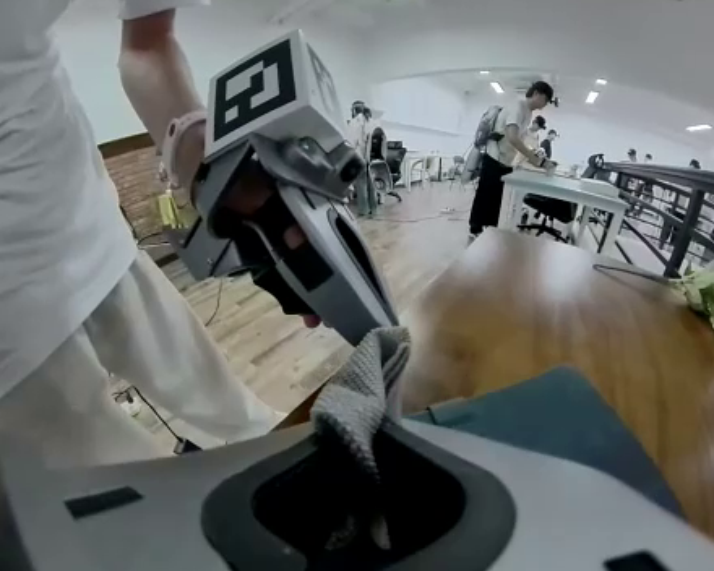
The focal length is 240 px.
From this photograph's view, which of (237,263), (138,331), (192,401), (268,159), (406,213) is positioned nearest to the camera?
(268,159)

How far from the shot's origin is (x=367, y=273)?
167 mm

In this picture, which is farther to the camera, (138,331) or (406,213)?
(406,213)

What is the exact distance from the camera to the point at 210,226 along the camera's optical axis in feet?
0.409

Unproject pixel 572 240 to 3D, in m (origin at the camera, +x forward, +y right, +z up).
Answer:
(2.131, 2.296, 0.512)

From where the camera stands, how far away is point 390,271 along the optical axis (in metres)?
1.984

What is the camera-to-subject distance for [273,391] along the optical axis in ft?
3.379

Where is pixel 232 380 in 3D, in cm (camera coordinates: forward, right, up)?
(38.5, -21.6, -16.2)

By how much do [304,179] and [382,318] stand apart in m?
0.090

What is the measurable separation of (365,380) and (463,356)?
11.9cm

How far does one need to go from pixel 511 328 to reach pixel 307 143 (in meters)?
0.226

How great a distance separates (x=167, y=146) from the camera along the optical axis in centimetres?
15.4

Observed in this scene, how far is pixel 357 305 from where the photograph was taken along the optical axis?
0.131 metres

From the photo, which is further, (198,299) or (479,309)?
(198,299)

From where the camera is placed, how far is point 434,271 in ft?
6.430

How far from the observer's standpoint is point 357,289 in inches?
5.13

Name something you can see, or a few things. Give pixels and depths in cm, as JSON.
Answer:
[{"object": "cloth", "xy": [365, 375], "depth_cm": 10.3}, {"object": "notebook", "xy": [552, 424], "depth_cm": 10.5}]

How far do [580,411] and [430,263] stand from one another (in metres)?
2.046
